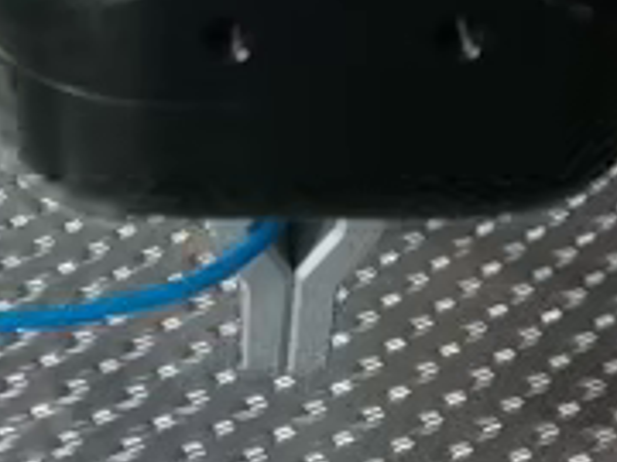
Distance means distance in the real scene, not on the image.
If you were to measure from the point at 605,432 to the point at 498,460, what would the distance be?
1.66 inches

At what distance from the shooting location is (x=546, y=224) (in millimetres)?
429

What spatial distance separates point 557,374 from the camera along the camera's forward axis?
381 mm

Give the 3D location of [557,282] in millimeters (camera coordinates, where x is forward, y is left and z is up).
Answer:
(409, -94, -20)

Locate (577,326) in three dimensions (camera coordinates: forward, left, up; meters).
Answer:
(0.397, -0.099, -0.036)

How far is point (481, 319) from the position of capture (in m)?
0.391

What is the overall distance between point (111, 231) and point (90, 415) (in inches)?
3.08

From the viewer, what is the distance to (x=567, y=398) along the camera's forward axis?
37.5 cm

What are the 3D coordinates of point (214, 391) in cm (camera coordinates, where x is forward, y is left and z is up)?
(35.0, 3.2, -5.5)

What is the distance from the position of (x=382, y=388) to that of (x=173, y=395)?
7.3 cm

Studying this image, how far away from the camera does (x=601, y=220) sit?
1.435ft

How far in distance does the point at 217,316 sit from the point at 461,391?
0.292 ft

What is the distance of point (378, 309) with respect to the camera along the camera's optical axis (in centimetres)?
38.6

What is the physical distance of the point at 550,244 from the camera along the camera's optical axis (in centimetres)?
42.2

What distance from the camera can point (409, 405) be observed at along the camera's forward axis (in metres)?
0.361

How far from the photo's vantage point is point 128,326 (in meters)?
0.360
